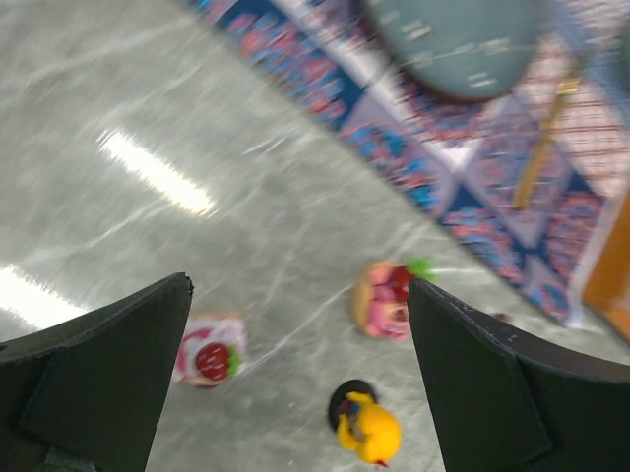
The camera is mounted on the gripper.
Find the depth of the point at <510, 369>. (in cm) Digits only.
7.1
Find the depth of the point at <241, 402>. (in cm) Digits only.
28.0
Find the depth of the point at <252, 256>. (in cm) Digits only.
28.5
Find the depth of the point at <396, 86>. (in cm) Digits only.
33.2
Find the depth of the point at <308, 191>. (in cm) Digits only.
30.2
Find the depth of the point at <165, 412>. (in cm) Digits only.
26.0
